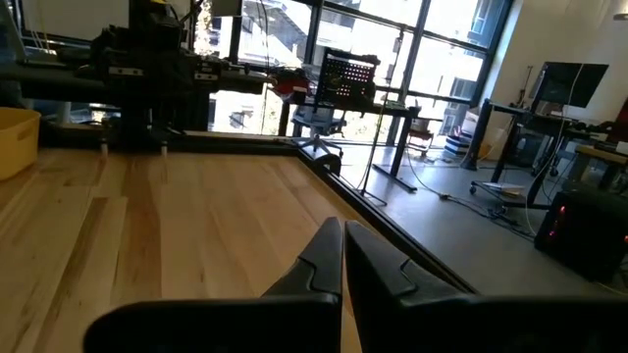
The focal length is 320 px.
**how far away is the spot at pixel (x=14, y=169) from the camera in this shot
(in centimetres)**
46.4 centimetres

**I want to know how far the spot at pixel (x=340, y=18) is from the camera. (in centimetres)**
381.0 centimetres

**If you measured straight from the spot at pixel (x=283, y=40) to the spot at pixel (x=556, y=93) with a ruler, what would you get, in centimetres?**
278.3 centimetres

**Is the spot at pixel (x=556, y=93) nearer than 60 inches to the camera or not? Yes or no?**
No

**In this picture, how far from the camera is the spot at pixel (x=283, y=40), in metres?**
3.586 metres

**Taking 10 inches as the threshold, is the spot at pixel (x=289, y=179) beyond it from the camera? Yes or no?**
Yes

